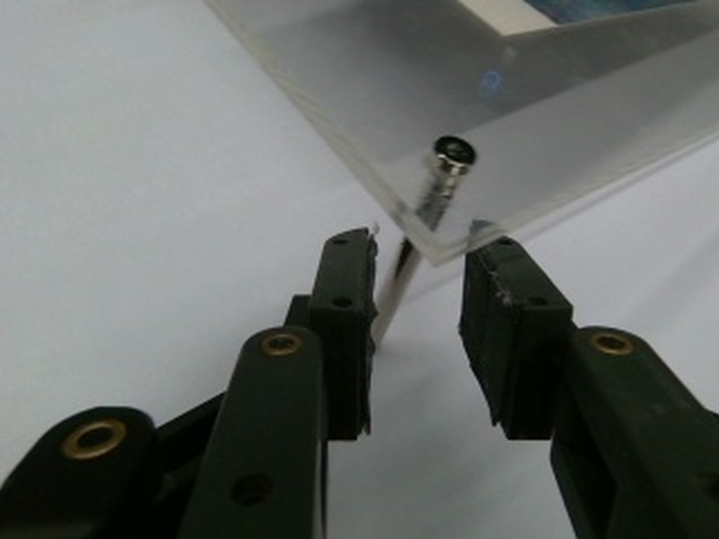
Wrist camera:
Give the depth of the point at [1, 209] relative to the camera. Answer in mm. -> 160
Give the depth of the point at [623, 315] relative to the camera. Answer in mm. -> 145
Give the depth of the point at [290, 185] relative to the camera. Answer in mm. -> 168
